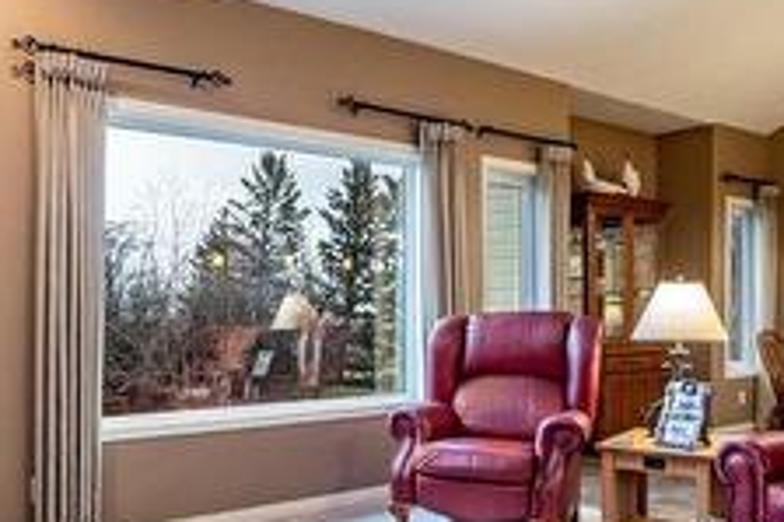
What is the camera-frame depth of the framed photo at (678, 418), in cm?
349.6
